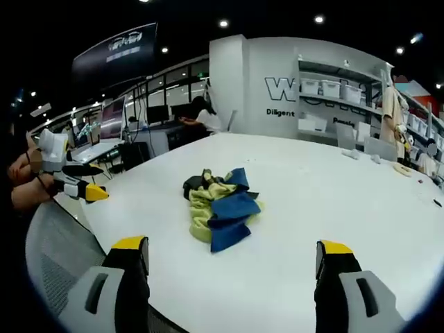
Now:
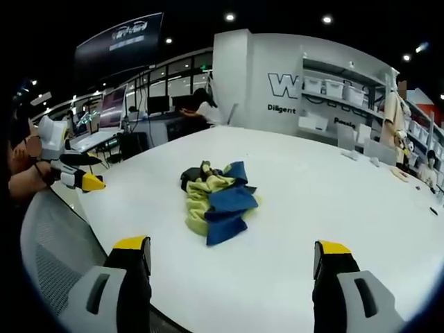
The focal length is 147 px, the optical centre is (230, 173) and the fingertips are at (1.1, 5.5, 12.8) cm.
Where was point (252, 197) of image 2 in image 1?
[254, 203]
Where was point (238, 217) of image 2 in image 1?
[241, 223]
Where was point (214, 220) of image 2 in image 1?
[217, 227]
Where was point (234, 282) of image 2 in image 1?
[239, 286]
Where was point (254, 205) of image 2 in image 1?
[257, 210]
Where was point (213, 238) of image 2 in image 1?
[217, 245]
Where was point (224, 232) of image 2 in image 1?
[228, 239]
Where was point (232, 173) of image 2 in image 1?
[233, 180]
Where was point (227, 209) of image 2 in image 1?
[230, 216]
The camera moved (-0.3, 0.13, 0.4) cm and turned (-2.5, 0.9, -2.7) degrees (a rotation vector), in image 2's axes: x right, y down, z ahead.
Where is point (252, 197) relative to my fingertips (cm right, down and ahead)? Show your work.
Same point in image 1: (254, 203)
Lens distortion: small
Without the rotation = (254, 203) rotated by (2.5, -0.9, 2.7) degrees = (250, 197)
Parallax in x = 250 − 252 = -2 px, too small to triangulate
Depth ≈ 32.1 cm
Right of the camera = (x − centre x) × depth ÷ focal length = (252 − 230) × 32.1 ÷ 147 = 4.8 cm
Down from the camera = (y − centre y) × depth ÷ focal length = (197 − 173) × 32.1 ÷ 147 = 5.2 cm
From the fingertips = (right, down, depth) − fingertips = (4.8, 5.2, 32.1) − (1.1, 5.5, 12.8) = (3.7, -0.3, 19.3) cm
If I closed now, would that point be between the fingertips? no
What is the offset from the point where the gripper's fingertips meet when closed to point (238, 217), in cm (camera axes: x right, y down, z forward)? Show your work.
Same point in image 1: (241, 223)
Lens distortion: small
Without the rotation = (241, 223) rotated by (2.5, -0.9, 2.7) degrees = (236, 216)
Parallax in x = 236 − 238 = -2 px, too small to triangulate
Depth ≈ 26.8 cm
Right of the camera ≈ 1.5 cm
Down from the camera ≈ 8.3 cm
From the fingertips = (right, down, depth) − fingertips = (1.5, 8.3, 26.8) − (1.1, 5.5, 12.8) = (0.4, 2.8, 14.0) cm
If I closed now, would that point be between the fingertips? no
